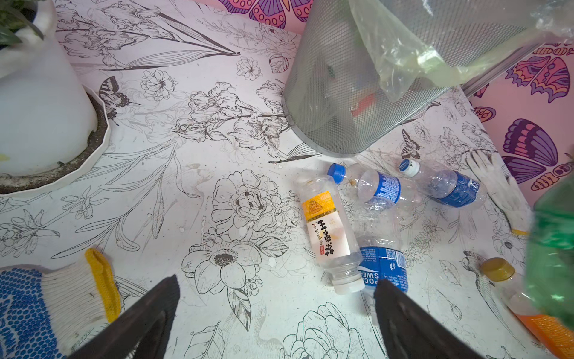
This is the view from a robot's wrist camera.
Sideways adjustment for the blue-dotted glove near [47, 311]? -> 22.7 cm left.
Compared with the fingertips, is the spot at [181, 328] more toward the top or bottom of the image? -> Bottom.
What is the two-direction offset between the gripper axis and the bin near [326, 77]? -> 7.0 cm right, 7.6 cm up.
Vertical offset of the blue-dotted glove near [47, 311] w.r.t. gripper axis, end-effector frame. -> 11.3 cm down.
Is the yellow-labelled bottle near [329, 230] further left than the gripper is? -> Nope.
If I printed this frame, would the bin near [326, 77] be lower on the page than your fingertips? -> Nope.
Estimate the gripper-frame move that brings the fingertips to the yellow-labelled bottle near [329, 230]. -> 7.4 cm right, 10.5 cm down, 15.9 cm forward.
